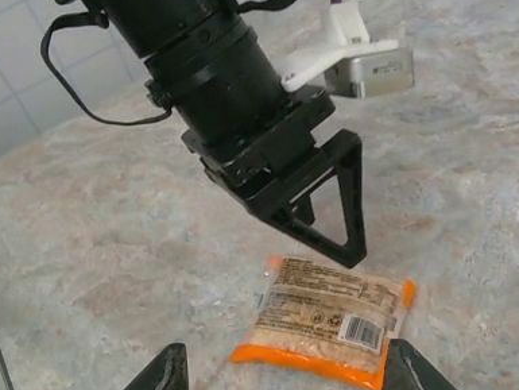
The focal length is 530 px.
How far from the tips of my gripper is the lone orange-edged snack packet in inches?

9

